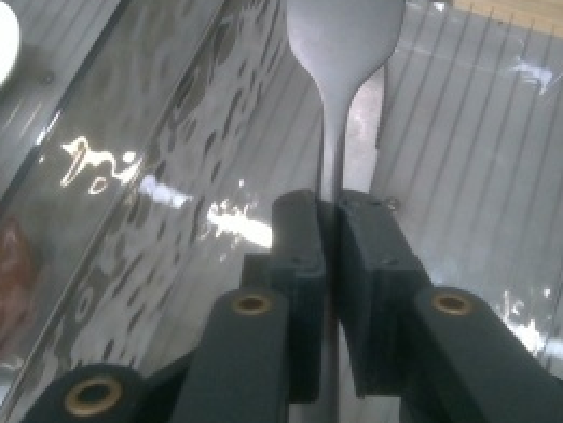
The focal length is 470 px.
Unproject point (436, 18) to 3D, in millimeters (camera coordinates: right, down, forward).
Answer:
(78, -97, 230)

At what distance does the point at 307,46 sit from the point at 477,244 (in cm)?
13.2

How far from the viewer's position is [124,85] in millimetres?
171

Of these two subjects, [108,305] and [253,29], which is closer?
[108,305]

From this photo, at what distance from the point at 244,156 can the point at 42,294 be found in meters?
0.10

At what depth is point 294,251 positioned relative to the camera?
0.270ft

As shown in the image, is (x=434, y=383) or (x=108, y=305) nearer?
(x=434, y=383)

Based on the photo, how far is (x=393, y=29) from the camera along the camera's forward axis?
10.4 cm

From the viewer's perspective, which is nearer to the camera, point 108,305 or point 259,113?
point 108,305

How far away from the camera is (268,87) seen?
0.23 meters

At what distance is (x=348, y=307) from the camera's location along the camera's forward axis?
8.9cm

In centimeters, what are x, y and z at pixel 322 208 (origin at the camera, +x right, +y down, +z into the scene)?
(0.9, -0.1, 10.6)

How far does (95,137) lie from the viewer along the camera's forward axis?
166 mm

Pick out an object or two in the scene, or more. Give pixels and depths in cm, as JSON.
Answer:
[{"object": "dark fork", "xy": [344, 20], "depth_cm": 10.4}]

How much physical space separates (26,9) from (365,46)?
223 mm

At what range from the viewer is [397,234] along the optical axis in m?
0.09

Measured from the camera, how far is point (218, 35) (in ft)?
0.52

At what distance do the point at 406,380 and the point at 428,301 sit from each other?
0.048 ft
